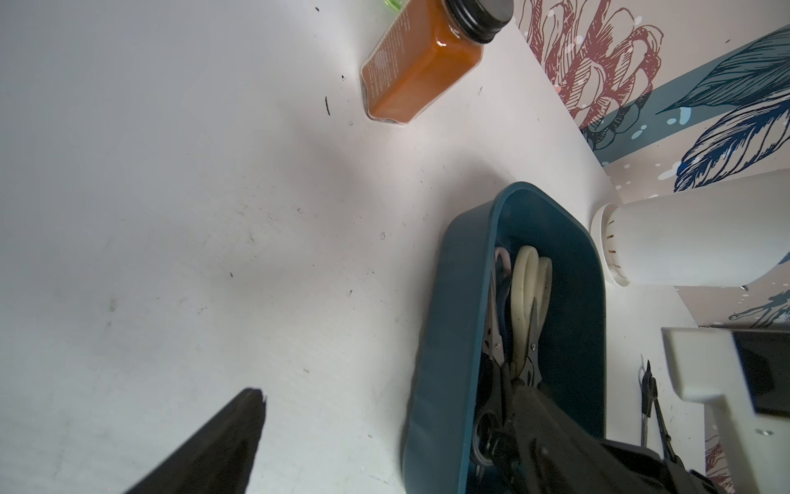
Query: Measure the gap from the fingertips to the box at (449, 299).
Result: That's about 0.112 meters.
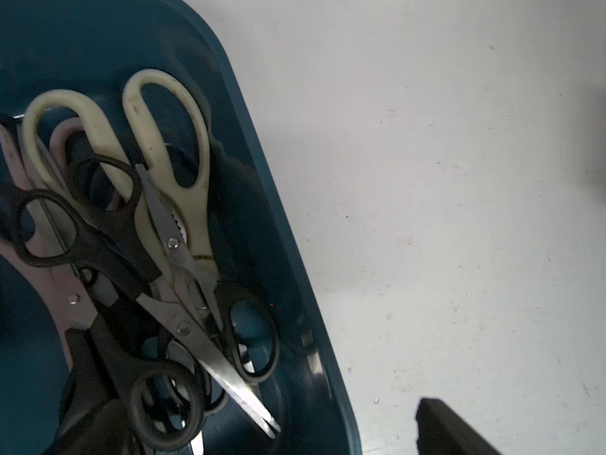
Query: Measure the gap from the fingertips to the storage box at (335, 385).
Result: That's about 0.042 meters.
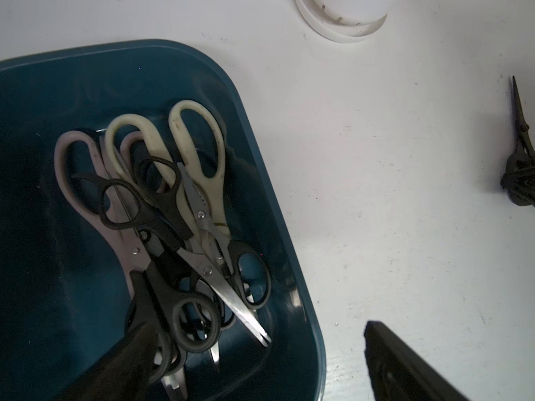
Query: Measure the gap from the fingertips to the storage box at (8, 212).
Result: That's about 0.171 meters.
